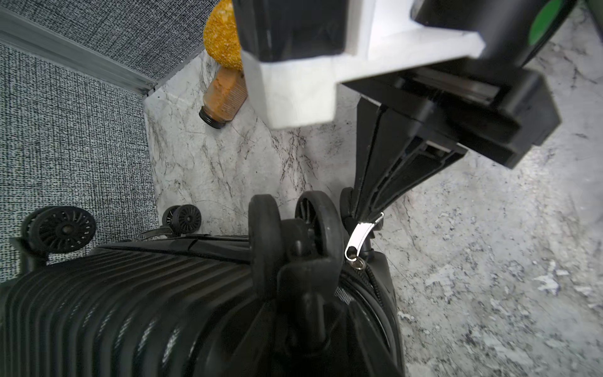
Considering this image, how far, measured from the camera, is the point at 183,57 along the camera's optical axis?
482 mm

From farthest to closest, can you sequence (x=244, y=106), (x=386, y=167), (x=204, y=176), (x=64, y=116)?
(x=64, y=116) → (x=204, y=176) → (x=244, y=106) → (x=386, y=167)

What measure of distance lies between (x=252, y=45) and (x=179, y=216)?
0.35 m

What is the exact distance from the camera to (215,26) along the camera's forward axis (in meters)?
0.29

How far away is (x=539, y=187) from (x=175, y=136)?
55.0 cm

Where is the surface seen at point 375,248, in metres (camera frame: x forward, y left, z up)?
(0.264, -0.084, -0.066)

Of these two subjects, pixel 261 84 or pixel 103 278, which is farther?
pixel 103 278

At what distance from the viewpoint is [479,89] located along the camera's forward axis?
84 mm

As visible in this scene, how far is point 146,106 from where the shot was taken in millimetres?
482

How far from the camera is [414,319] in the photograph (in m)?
0.24

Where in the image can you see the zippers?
(371, 280)

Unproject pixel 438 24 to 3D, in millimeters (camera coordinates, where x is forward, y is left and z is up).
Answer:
(90, -56, 67)

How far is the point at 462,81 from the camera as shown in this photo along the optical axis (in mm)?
88

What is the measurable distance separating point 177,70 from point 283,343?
1.894 ft

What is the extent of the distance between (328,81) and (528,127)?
0.09 m

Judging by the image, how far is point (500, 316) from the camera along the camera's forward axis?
214mm

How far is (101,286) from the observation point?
0.410 feet

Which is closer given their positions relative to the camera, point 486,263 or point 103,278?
point 103,278
